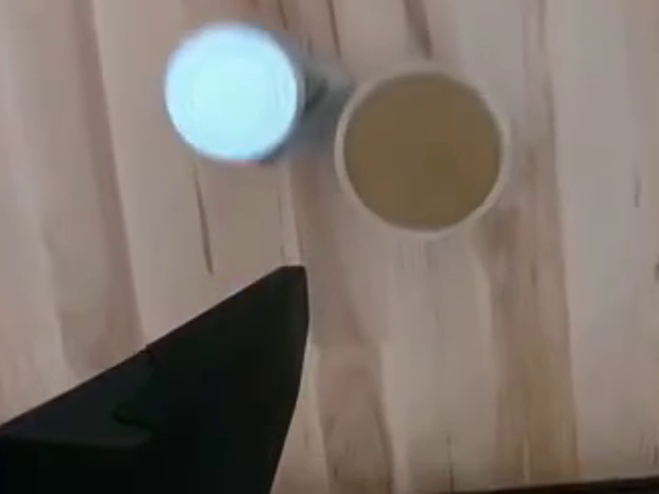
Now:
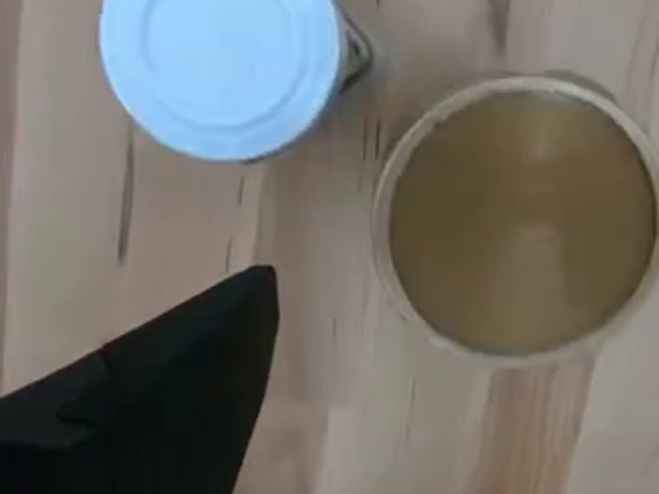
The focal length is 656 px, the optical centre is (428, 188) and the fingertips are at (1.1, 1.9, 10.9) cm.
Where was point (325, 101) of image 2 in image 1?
[293, 119]
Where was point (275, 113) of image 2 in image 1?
[274, 136]
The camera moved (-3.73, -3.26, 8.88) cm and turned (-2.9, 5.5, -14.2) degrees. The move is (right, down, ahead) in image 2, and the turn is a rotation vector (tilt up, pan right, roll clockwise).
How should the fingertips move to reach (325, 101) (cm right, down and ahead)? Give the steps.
Same point in image 1: (293, 119)
Lens distortion: small
Without the rotation = (293, 119) rotated by (2.9, -5.5, 14.2) degrees = (251, 43)
Parallax in x = 251 − 325 = -74 px
Pixels from centre = 251 − 428 = -177 px
Depth = (focal length × move right − pixels from centre × move ahead) / parallax = (656 × (-3.73) − (-177) × 8.88) / (-74) = (-2446.88 − (-1571.76)) / (-74) = -875.12 / (-74) = 11.8 cm
Right of the camera = (x − centre x) × depth / focal length = (325 − 428) × 11.8 / 656 = -1.9 cm
Down from the camera = (y − centre y) × depth / focal length = (101 − 188) × 11.8 / 656 = -1.6 cm
Offset = (right, down, depth) − fingertips = (-1.9, -1.6, 11.8) − (1.1, 1.9, 10.9) = (-3.0, -3.5, 0.9) cm
Between the fingers? no
